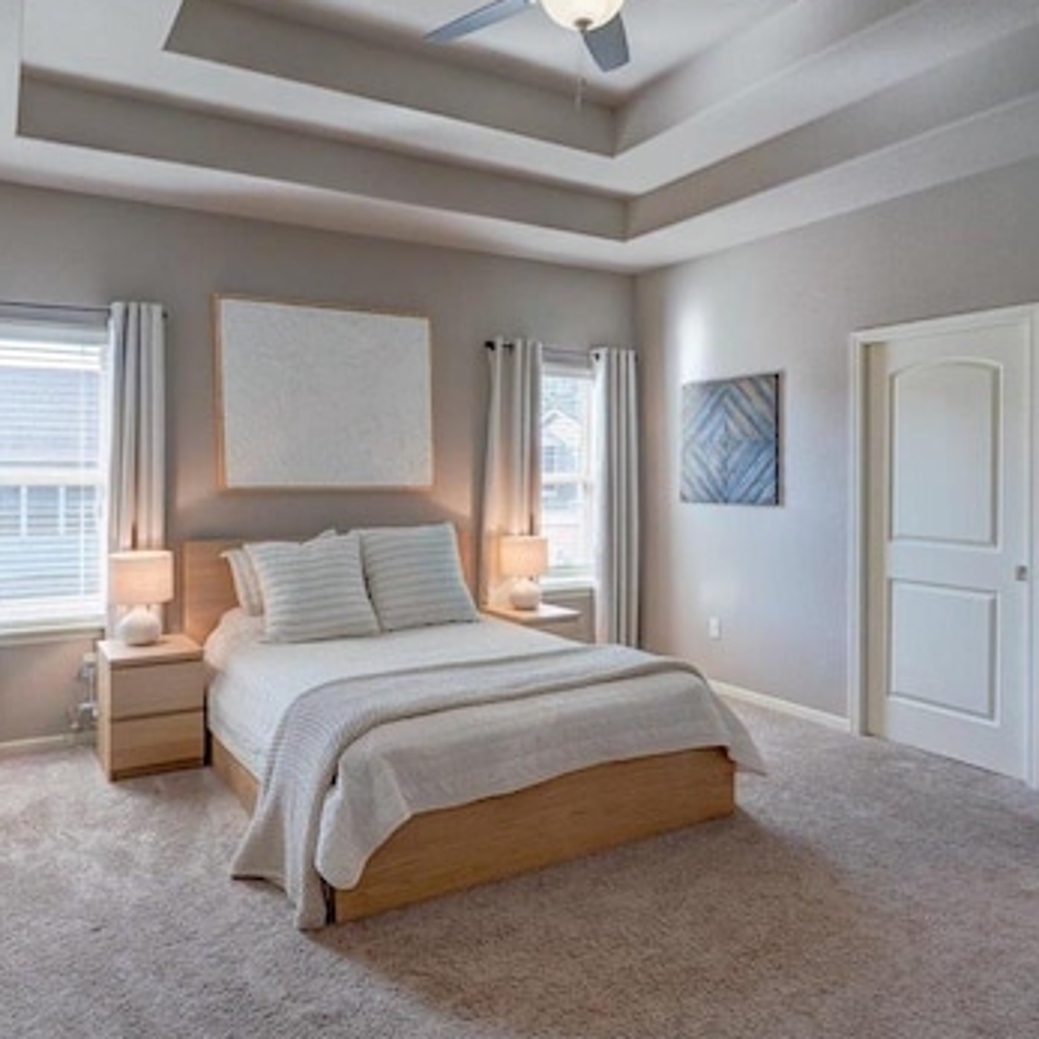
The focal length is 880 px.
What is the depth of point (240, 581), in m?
4.12
